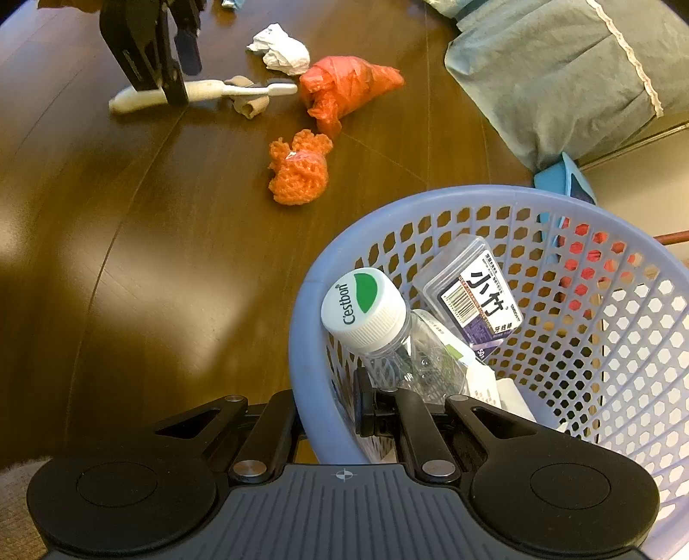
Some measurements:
Estimate the real-world distance between point <207, 235> and point <244, 361>. ~10.2cm
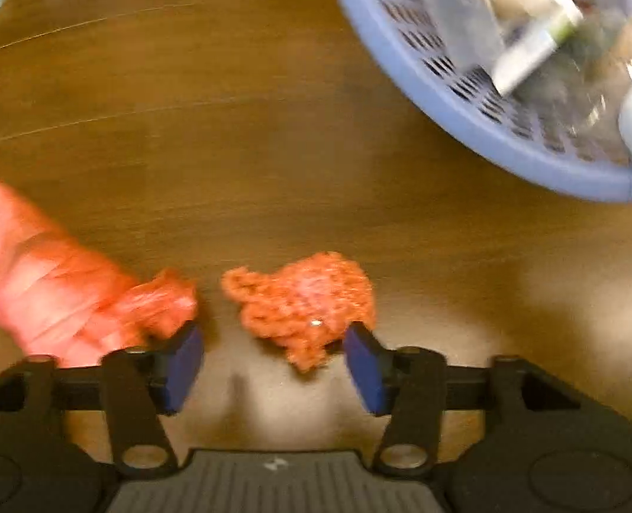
Estimate the real-world distance between point <518, 289> and point <383, 173>. ~9.8cm
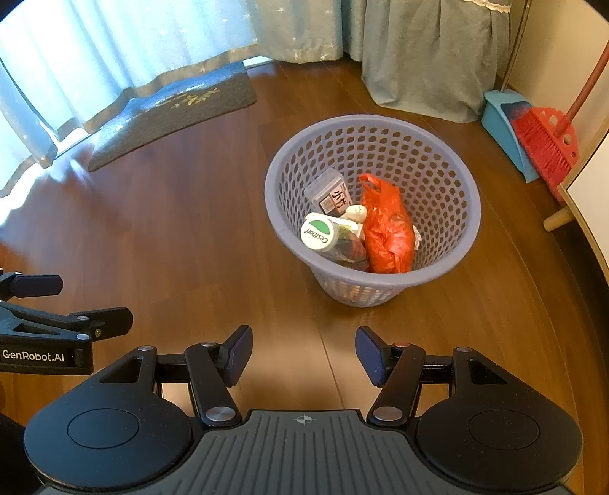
Estimate the real-world distance between point <90, 229> and point <111, 224>. ~7.8cm
